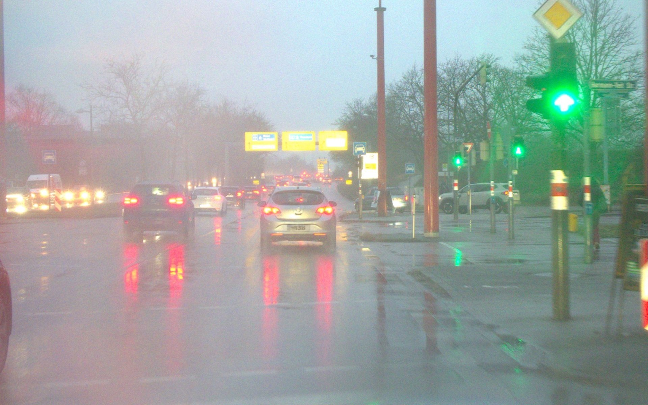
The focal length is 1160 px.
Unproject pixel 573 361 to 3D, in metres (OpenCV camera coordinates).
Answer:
(2.07, 1.34, 9.54)

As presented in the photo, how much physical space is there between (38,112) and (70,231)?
15.5 ft

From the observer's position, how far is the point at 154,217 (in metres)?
32.2

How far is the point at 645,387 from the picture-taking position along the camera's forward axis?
9.31 m

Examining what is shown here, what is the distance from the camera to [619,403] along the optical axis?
30.8 feet

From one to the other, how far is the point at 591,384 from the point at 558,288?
814 millimetres

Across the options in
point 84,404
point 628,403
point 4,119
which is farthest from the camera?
point 4,119

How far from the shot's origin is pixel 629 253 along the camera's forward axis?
11.6 m

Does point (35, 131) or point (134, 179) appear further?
point (35, 131)

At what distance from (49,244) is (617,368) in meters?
37.9

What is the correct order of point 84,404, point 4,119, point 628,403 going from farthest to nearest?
point 4,119 → point 628,403 → point 84,404

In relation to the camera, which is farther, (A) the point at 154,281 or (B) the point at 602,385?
(A) the point at 154,281

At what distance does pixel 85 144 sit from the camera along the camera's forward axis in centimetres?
5141

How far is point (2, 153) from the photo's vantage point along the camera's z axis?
44.7 meters

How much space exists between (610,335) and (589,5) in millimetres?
4645

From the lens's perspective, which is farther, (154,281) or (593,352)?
(154,281)

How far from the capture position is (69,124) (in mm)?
45112

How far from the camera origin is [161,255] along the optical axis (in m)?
31.9

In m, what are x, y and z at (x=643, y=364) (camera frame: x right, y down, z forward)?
(2.62, 1.34, 9.39)

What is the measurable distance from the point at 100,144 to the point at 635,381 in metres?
44.2

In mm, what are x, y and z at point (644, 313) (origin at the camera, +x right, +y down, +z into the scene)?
(2617, 926, 9393)

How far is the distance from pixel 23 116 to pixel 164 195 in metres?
15.2

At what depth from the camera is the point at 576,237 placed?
949cm
